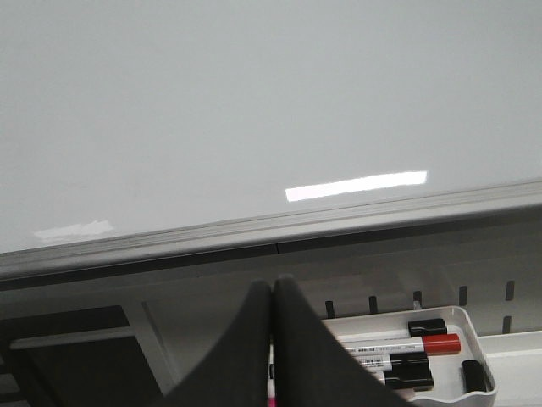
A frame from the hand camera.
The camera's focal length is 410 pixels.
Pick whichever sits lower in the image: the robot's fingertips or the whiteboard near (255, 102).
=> The robot's fingertips
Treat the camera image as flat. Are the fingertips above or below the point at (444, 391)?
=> Above
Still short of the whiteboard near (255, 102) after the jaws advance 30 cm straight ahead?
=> No
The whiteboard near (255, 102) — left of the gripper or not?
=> Yes
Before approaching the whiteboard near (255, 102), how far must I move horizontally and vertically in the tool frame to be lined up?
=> Left by 1.2 cm / up by 2.7 cm
